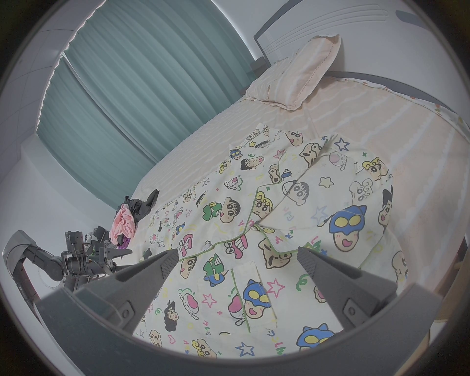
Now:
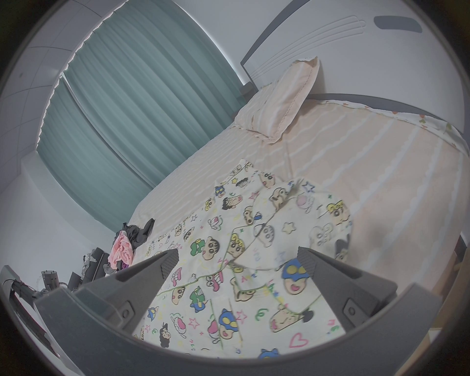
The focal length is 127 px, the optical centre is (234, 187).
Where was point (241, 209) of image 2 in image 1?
[264, 168]
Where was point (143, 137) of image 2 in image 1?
[147, 111]
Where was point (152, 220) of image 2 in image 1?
[156, 191]
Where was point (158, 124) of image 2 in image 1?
[163, 97]
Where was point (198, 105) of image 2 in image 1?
[206, 78]
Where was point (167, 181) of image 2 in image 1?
[172, 155]
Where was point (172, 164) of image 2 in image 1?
[176, 139]
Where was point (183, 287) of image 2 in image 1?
[195, 257]
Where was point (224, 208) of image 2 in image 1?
[243, 168]
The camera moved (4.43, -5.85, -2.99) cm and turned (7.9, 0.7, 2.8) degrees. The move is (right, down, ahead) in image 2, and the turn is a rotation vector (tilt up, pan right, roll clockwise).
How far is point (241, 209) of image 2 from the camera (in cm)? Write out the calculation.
In image 1: (264, 168)
Lens distortion: small
With the camera's turn undone = (264, 168) rotated by (-7.9, -0.7, -2.8) degrees = (261, 184)
Parallax in y = 184 - 209 = -25 px
Pixels from centre = 184 - 187 = -3 px
Depth = (focal length * move down - pixels from centre * move ahead) / parallax = (127 * (-5.85) - (-3) * (-2.99)) / (-25) = (-742.95 - 8.97) / (-25) = -751.92 / (-25) = 30.1 cm
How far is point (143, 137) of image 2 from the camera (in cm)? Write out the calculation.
In image 1: (147, 111)
Lens distortion: too large to triangulate
Estimated depth: about 127.9 cm
